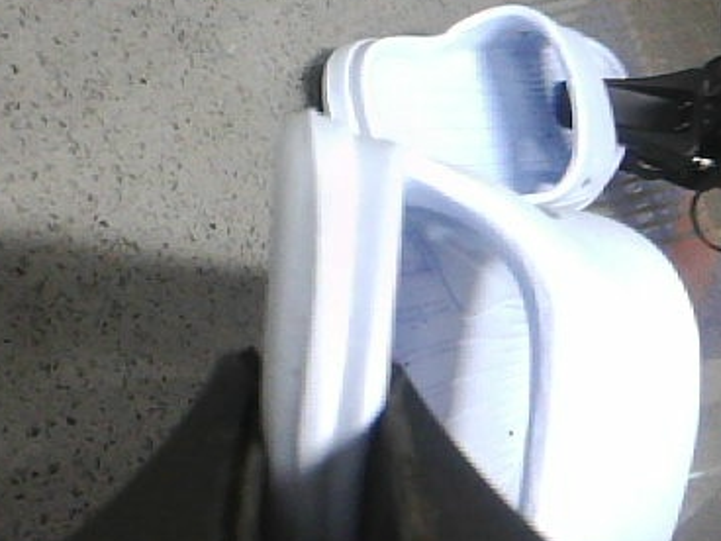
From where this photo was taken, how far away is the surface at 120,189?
28.2 cm

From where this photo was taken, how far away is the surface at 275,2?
38.9 cm

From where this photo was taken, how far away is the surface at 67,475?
23.6 cm

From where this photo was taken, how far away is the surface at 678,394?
17.6 cm

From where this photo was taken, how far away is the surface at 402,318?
18.9 cm

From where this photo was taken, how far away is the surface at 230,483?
8.9 cm

